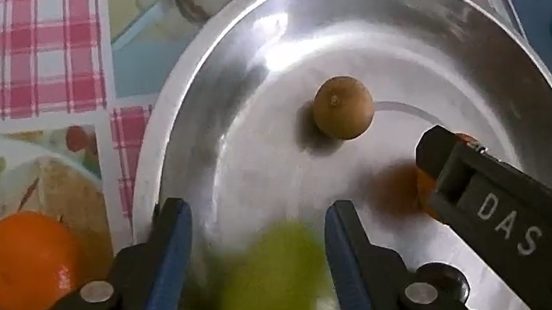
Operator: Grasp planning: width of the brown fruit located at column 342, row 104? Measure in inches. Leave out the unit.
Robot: 1.0
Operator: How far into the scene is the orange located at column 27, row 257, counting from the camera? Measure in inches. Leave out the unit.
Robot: 4.3
